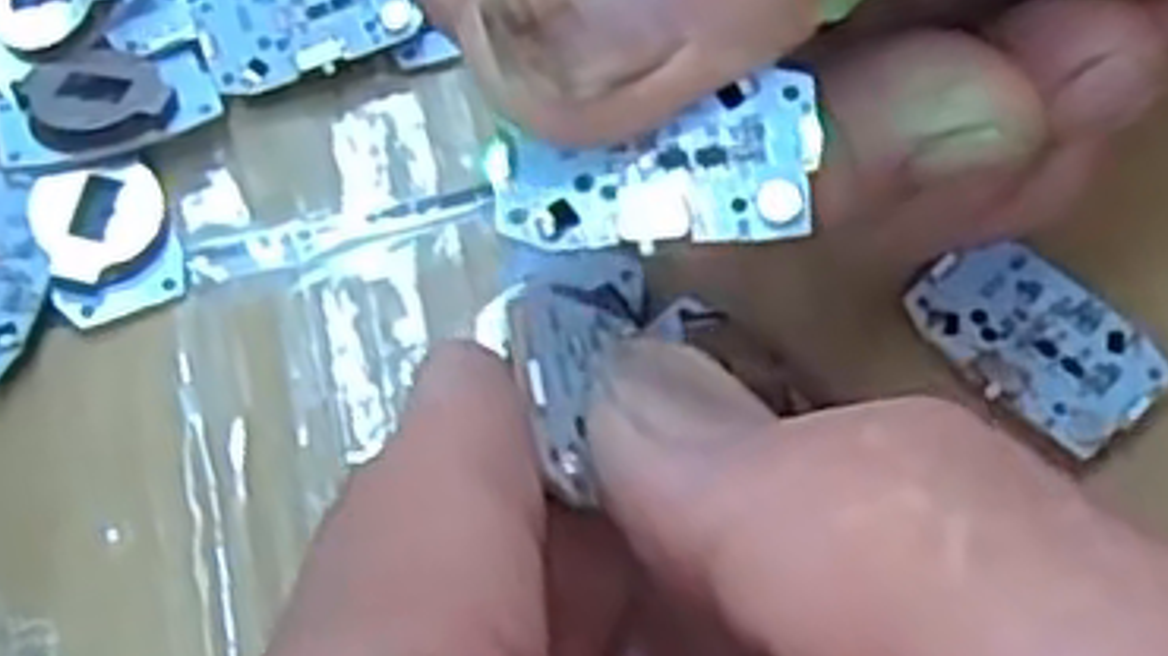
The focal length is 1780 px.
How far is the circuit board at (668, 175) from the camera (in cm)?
16.6
